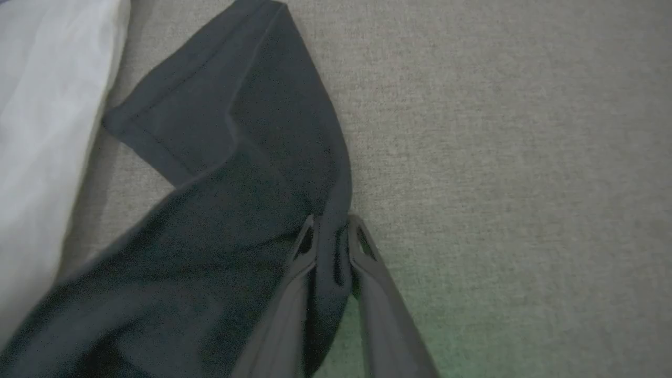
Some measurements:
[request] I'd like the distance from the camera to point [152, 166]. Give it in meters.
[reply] 0.11 m.
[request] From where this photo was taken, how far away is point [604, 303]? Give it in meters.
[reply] 0.09 m.
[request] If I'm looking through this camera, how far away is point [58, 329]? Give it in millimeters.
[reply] 88 mm.
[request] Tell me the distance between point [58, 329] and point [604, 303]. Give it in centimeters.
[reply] 21 cm.
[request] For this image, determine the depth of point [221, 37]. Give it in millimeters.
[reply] 132 mm.
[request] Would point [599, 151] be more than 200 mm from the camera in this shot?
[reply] No.
